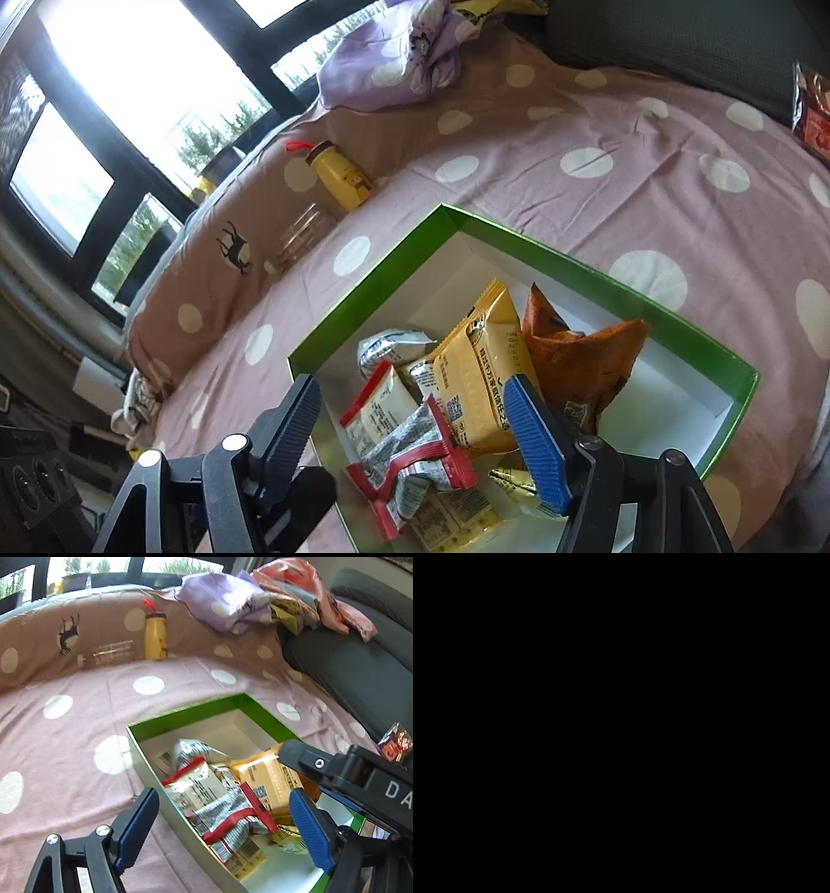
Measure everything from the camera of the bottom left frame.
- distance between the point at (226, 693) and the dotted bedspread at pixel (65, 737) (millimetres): 343
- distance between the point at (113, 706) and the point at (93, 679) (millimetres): 123
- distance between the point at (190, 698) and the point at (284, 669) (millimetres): 477
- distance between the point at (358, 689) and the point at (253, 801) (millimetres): 642
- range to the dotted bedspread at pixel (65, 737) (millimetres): 265
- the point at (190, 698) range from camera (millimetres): 397
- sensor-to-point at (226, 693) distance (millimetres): 444
